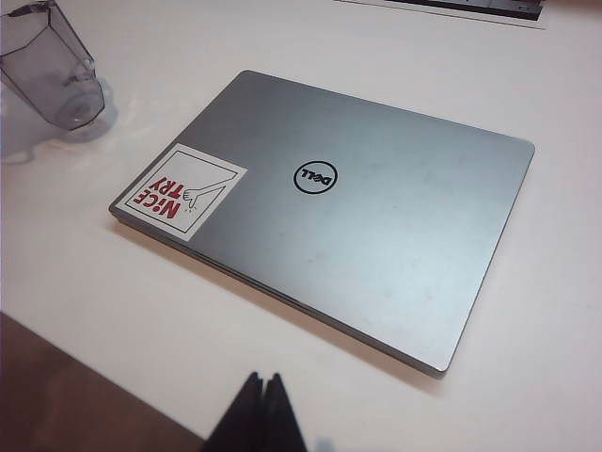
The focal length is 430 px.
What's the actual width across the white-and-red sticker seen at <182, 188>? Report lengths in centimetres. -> 8.8cm.
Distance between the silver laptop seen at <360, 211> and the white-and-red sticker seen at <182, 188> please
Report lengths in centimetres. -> 16.9cm.
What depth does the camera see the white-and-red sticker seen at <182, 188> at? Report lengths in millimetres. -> 404mm.
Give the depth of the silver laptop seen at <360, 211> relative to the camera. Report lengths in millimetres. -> 362mm.
